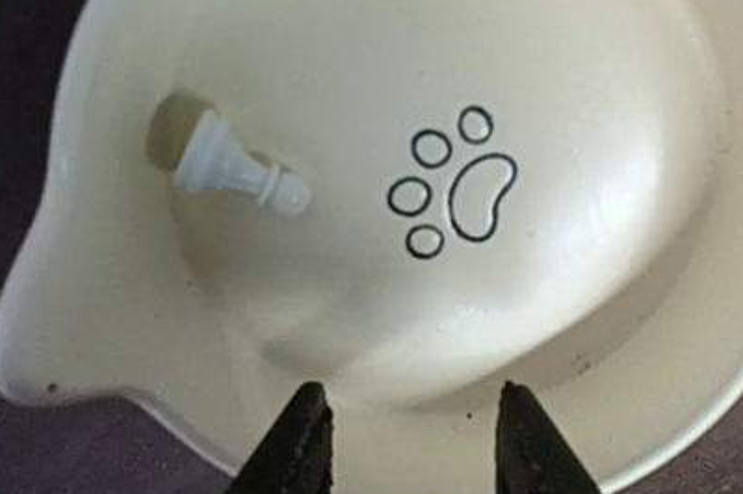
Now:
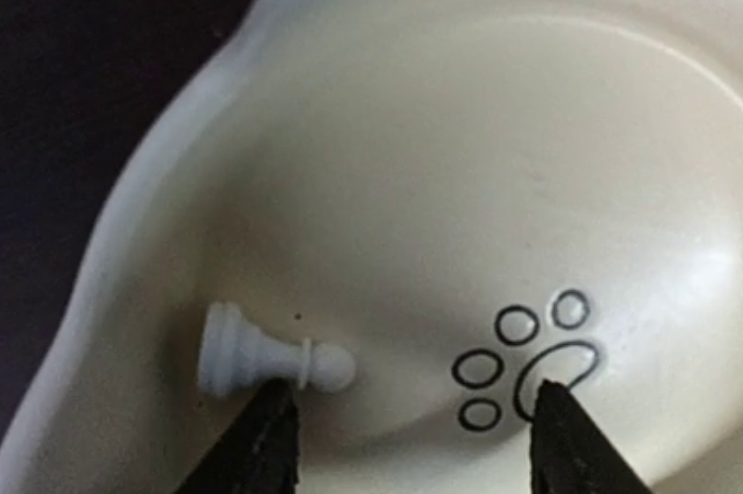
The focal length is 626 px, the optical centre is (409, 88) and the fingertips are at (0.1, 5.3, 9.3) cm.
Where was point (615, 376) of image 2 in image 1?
[537, 184]
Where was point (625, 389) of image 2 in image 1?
[550, 196]
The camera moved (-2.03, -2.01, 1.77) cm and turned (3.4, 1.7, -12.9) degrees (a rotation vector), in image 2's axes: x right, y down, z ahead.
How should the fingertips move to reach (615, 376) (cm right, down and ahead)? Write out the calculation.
Match in image 1: (537, 184)
Lens distortion: too large to triangulate
Estimated depth ≈ 9.6 cm
Right of the camera ≈ 3.5 cm
Down from the camera ≈ 4.9 cm
From the fingertips = (right, down, depth) - fingertips = (3.5, 4.9, 9.6) - (0.1, 5.3, 9.3) = (3.4, -0.4, 0.3) cm
Is that point where the fingertips would close? maybe
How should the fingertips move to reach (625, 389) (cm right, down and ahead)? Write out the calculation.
Match in image 1: (550, 196)
Lens distortion: too large to triangulate
Estimated depth ≈ 9.6 cm
Right of the camera ≈ 3.7 cm
Down from the camera ≈ 5.2 cm
From the fingertips = (right, down, depth) - fingertips = (3.7, 5.2, 9.6) - (0.1, 5.3, 9.3) = (3.6, -0.1, 0.3) cm
Is that point where the fingertips would close? maybe
